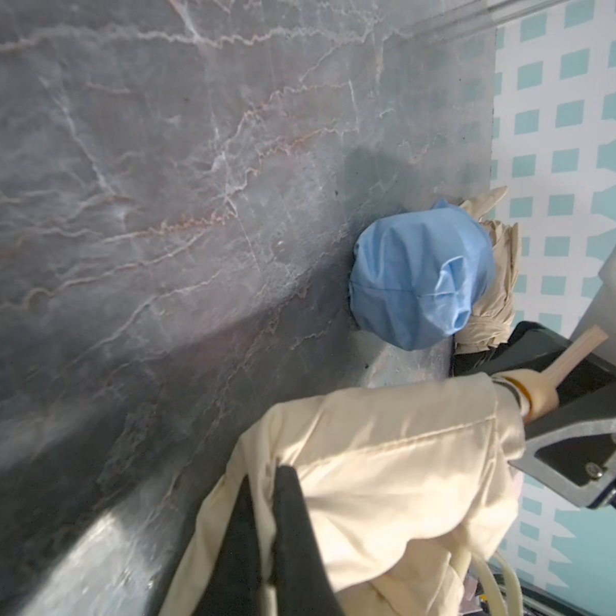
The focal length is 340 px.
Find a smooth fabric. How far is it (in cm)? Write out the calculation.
Pixel: (422, 274)
Edges: (402, 214), (440, 340)
Size in the image = sqrt((440 - 402)^2 + (340 - 214)^2) = 132 px
True size ≈ 6.0 cm
Distance = focal length * true size / size in the image = 340 * 6.0 / 132 = 15.5 cm
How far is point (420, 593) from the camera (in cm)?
14.9
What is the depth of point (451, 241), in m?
0.15
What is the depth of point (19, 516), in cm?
7.1
